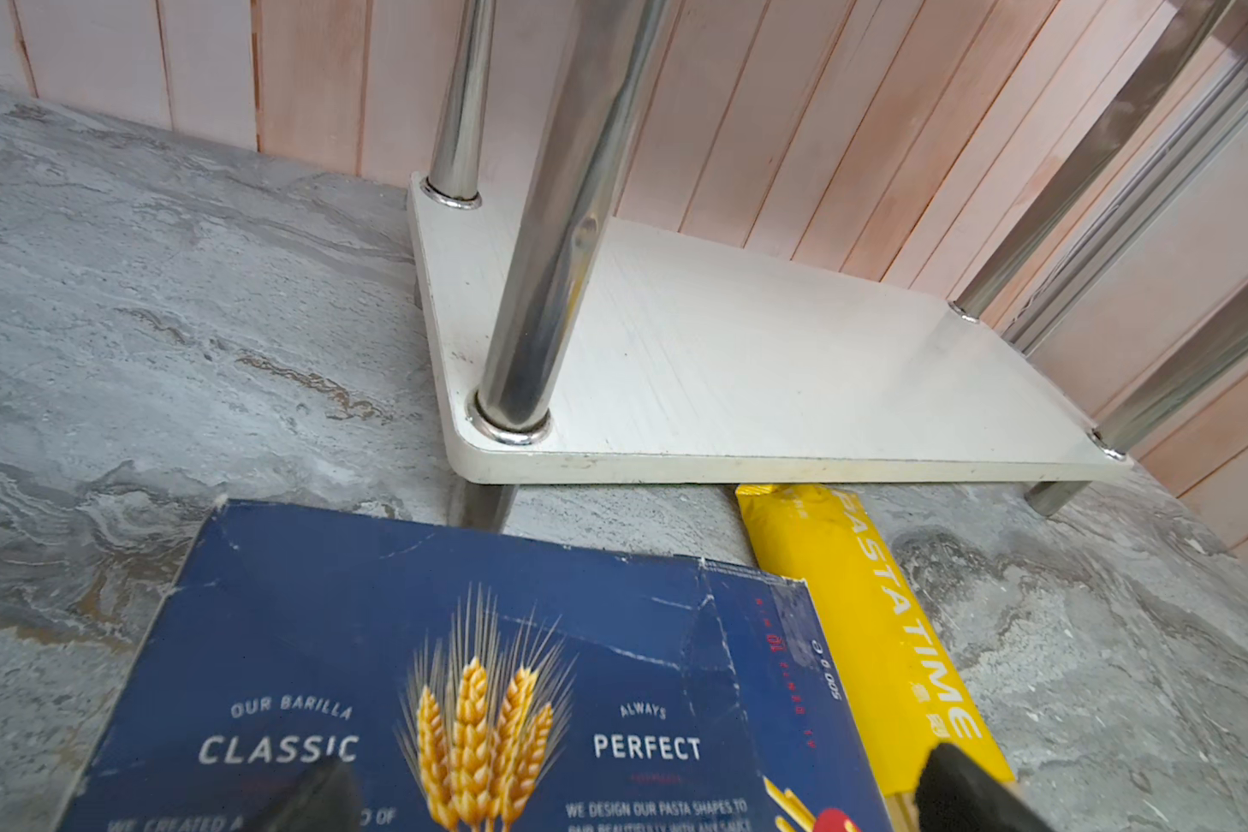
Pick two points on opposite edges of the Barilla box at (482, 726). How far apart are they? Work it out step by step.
True size ≈ 20.1 cm
Endpoints: (107, 726), (854, 726)
Apparent size = 854 - 107 = 747 px
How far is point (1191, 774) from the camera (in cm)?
31.1
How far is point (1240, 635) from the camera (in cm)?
43.9
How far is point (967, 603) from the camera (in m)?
0.334
